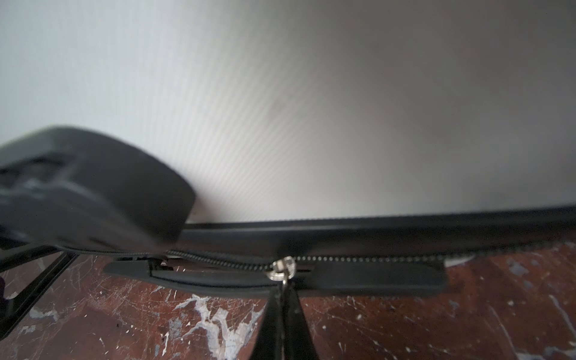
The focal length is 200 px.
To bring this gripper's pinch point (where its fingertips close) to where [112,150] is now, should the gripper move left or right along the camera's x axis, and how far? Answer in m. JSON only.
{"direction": "left", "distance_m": 0.043}

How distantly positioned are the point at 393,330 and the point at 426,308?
0.081 feet

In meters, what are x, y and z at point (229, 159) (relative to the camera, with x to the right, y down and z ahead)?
(-0.014, -0.006, 0.055)

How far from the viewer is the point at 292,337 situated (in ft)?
0.209

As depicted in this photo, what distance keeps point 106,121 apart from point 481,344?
197mm

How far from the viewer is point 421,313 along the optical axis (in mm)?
130

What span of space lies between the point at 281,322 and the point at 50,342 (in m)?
0.364

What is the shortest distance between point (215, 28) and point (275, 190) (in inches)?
1.56

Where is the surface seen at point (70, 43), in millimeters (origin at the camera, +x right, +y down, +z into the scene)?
(-44, -27, 43)

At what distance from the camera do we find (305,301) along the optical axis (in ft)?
0.522

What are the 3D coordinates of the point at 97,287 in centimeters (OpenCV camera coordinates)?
(-23.8, 12.9, 26.5)

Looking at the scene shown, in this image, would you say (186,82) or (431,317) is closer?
(186,82)

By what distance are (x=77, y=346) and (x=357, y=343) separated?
305 mm

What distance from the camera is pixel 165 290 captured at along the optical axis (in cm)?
21.8

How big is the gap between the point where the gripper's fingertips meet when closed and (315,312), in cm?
7.7

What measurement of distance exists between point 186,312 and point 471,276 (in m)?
0.231

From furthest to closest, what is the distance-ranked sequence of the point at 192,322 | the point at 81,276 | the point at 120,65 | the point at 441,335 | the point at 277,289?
the point at 81,276 → the point at 192,322 → the point at 441,335 → the point at 277,289 → the point at 120,65

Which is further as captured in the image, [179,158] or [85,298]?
[85,298]

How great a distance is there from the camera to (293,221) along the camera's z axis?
0.072 metres

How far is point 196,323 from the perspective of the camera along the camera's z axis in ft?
0.613

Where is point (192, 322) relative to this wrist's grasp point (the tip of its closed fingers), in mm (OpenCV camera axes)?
(-80, 72, 94)

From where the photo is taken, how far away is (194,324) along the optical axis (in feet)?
0.613

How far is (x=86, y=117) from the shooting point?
52 millimetres

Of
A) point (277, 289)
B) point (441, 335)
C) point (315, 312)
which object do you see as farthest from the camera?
point (315, 312)

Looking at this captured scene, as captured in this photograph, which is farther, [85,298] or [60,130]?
[85,298]

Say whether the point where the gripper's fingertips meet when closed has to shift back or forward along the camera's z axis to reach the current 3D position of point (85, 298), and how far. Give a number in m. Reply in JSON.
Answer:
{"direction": "forward", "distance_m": 0.168}

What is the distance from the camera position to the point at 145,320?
210mm
